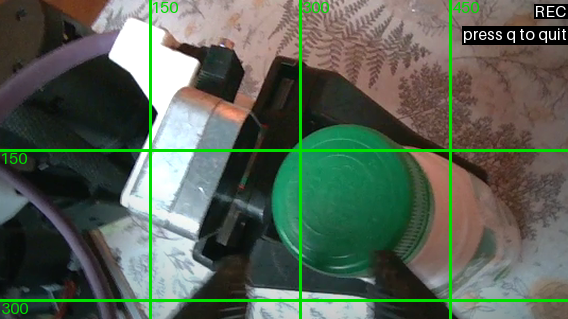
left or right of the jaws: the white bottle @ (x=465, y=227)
right
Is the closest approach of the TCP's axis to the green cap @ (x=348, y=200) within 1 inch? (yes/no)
yes
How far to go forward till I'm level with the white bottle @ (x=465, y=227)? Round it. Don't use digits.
one inch
